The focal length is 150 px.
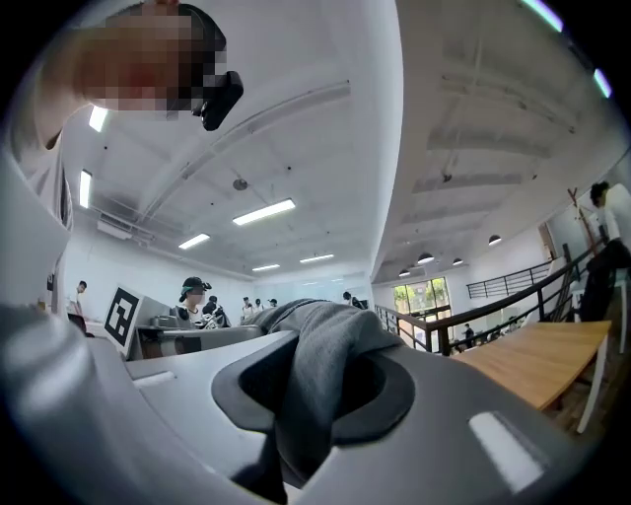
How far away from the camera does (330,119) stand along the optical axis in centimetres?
170.3

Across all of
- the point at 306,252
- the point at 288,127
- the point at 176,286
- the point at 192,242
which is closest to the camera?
the point at 288,127

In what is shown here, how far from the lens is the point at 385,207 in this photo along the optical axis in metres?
1.587

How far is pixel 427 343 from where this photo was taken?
983 millimetres

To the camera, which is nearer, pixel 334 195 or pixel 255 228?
pixel 334 195

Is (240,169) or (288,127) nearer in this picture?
(288,127)

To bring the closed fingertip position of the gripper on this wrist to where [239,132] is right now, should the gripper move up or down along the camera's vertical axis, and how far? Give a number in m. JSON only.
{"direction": "up", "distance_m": 1.810}

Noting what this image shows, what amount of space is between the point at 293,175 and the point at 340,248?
3981 millimetres

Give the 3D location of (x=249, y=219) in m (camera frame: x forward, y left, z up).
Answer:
(2.519, 1.162, 0.677)

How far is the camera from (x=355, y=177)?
287.0 cm

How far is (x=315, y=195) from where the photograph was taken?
3365 mm

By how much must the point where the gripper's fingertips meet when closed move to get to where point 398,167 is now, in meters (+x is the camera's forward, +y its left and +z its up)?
(0.833, -0.640, 0.731)

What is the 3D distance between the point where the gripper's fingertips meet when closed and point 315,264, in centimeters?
615.9

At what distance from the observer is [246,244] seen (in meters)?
5.299

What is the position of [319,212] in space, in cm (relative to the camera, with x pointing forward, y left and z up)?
(402.2, -14.5, 123.0)

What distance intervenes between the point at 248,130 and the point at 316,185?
5.744 feet

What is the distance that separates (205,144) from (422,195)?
4860 mm

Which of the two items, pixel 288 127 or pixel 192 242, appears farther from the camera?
pixel 192 242

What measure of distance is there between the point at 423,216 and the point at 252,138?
503.1 centimetres

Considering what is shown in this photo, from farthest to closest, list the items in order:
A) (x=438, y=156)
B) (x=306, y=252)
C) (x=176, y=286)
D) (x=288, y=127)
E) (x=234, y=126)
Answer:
(x=306, y=252), (x=176, y=286), (x=438, y=156), (x=288, y=127), (x=234, y=126)

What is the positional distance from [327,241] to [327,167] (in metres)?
3.422

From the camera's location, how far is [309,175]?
108.05 inches

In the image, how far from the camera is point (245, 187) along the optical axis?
188.9cm

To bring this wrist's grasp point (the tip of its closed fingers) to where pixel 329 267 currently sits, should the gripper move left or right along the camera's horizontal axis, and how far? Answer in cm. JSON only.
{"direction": "right", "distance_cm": 63.4}

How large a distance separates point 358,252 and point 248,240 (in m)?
4.274

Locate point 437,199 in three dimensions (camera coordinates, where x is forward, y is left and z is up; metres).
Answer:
(3.470, -3.558, 1.668)

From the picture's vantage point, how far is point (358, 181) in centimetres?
302.0
